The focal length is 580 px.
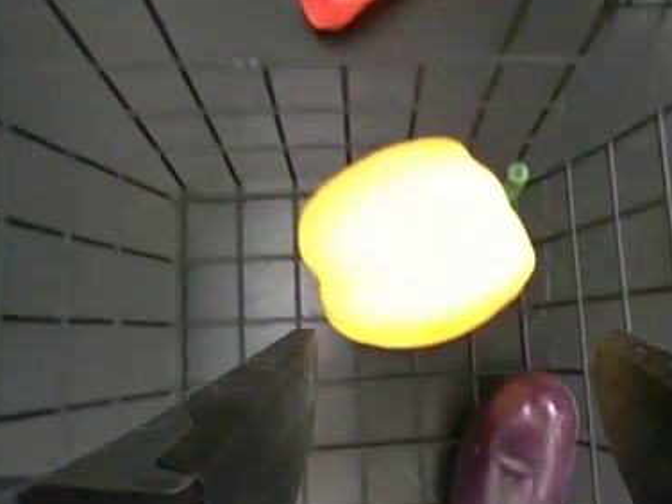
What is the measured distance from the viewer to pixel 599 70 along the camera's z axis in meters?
0.274

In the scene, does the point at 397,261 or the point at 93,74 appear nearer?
the point at 397,261

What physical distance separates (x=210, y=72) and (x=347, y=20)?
6.9 cm

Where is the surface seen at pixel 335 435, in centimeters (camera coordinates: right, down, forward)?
(0.0, 8.0, 25.5)

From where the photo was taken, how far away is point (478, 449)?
21.9 centimetres

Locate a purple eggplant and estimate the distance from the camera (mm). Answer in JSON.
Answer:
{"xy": [508, 476], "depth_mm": 211}

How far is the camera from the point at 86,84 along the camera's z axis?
0.937ft

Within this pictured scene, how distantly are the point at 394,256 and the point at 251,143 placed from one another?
11.4 cm

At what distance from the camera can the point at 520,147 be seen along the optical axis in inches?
10.63

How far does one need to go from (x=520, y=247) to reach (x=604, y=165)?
0.344ft

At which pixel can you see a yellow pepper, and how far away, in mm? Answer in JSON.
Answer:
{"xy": [417, 240], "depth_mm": 192}

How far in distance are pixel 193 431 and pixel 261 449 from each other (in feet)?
0.035

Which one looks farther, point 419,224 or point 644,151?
point 644,151

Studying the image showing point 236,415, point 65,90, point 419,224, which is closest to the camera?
point 236,415

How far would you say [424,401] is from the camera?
0.255 m

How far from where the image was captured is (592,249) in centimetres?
26.2

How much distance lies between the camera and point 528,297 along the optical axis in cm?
26.0

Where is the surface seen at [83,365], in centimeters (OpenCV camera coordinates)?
(-10.7, 4.9, 26.6)

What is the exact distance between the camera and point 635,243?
0.261 m
